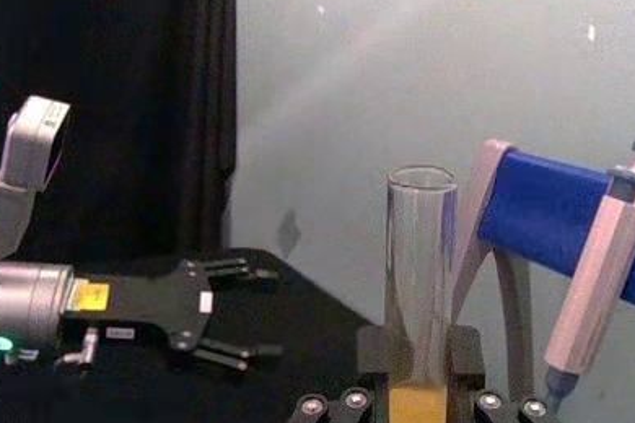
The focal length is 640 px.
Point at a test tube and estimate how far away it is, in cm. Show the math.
Location: (422, 191)
Opposite edges: (386, 318), (448, 320)
Apparent span = √((448 − 386)² + (320 − 318)²) = 62 px
Physical span ≈ 1.4 cm
Depth = focal length × physical span / apparent span = 640 × 1.4 / 62 = 14.5 cm
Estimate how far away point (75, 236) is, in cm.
101.5
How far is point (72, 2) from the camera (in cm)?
96.5
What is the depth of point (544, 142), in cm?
57.0
